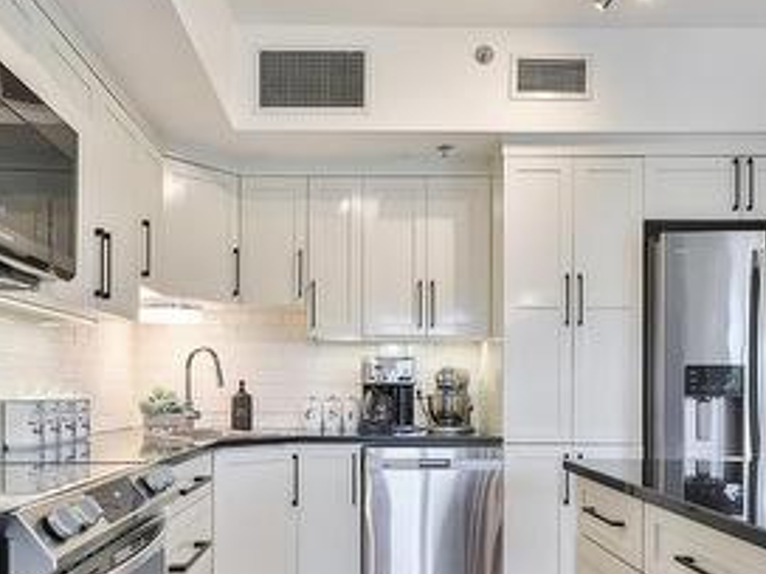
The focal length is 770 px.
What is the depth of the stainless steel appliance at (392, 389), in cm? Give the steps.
Opposite edges: (388, 355), (388, 432)
Physical size ≈ 38.7 cm
Size in the image = 432 - 355 = 77 px
Depth = focal length × physical size / size in the image = 770 × 38.7 / 77 = 387.0 cm
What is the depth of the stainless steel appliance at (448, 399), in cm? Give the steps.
Opposite edges: (448, 366), (448, 431)
Physical size ≈ 32.9 cm
Size in the image = 431 - 366 = 65 px
Depth = focal length × physical size / size in the image = 770 × 32.9 / 65 = 389.7 cm
